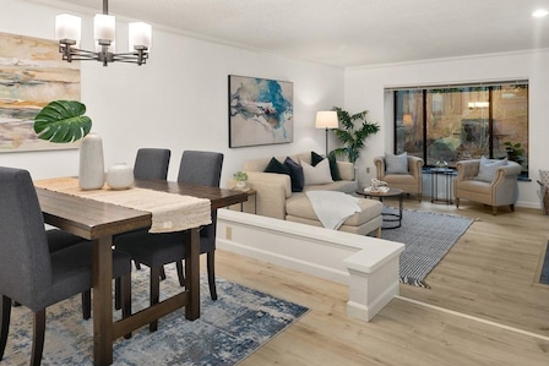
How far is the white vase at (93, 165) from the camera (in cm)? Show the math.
Edges: (91, 134), (91, 190)
True size ≈ 35.9 cm
Size in pixels = 190 − 134 = 56 px
Focal length ≈ 430 px
Distance = focal length × true size ÷ size in pixels = 430 × 35.9 ÷ 56 = 275.7 cm
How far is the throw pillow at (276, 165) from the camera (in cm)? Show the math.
Edges: (264, 169), (289, 172)
True size ≈ 32.1 cm
Size in pixels = √((289 − 264)² + (172 − 169)²) = 25 px
Distance = focal length × true size ÷ size in pixels = 430 × 32.1 ÷ 25 = 552.1 cm
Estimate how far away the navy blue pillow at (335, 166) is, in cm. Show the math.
Edges: (331, 152), (337, 181)
True size ≈ 43.7 cm
Size in pixels = √((337 − 331)² + (181 − 152)²) = 30 px
Distance = focal length × true size ÷ size in pixels = 430 × 43.7 ÷ 30 = 626.4 cm
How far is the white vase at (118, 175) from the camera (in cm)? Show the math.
Edges: (105, 178), (134, 178)
True size ≈ 18.3 cm
Size in pixels = 134 − 105 = 29 px
Distance = focal length × true size ÷ size in pixels = 430 × 18.3 ÷ 29 = 271.3 cm
